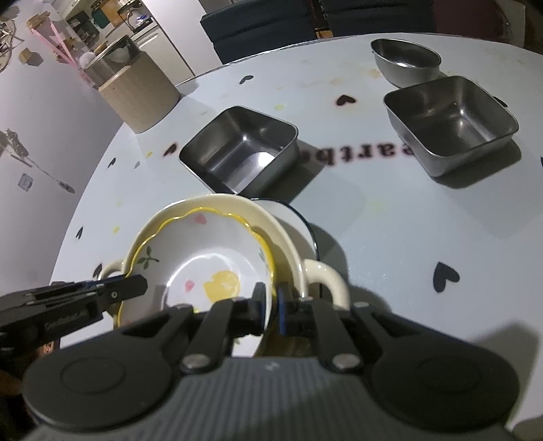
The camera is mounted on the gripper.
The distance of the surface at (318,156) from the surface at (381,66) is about 17.5 cm.
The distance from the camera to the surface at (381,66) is 27.1 cm.
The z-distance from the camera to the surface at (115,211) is 39.2 cm.
